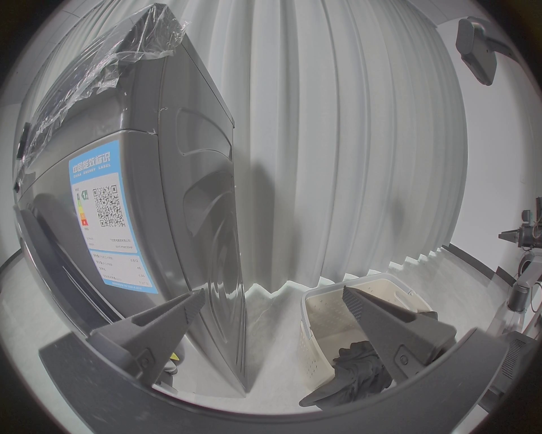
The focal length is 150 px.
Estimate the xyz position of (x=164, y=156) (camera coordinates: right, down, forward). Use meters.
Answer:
(-0.080, -0.046, 0.091)

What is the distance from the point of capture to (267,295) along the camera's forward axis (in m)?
0.791

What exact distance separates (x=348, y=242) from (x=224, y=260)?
679mm

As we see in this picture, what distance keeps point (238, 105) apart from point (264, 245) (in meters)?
0.625

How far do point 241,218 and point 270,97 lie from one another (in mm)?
525

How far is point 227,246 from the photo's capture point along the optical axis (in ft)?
1.043

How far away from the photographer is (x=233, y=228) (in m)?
0.406

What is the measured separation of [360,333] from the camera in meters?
0.492

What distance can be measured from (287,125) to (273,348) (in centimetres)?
93.1

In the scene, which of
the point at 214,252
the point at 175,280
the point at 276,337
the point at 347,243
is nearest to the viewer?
the point at 175,280

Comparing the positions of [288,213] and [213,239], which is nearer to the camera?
[213,239]

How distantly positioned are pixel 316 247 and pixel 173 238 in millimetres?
706

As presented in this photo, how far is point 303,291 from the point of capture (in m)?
0.818

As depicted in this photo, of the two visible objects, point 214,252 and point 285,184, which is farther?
point 285,184

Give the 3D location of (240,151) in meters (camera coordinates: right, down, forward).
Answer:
(-0.124, -0.267, 0.557)

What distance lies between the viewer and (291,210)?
0.698 meters

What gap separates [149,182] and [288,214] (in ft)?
2.037

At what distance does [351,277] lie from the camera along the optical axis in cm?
87.2

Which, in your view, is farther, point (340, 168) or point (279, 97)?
point (340, 168)

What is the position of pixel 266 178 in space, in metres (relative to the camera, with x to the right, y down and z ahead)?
(-0.020, -0.161, 0.598)

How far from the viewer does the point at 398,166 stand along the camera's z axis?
2.215 feet

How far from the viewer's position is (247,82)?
19.13 inches

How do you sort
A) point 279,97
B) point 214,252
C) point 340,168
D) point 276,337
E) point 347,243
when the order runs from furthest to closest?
point 347,243
point 340,168
point 276,337
point 279,97
point 214,252
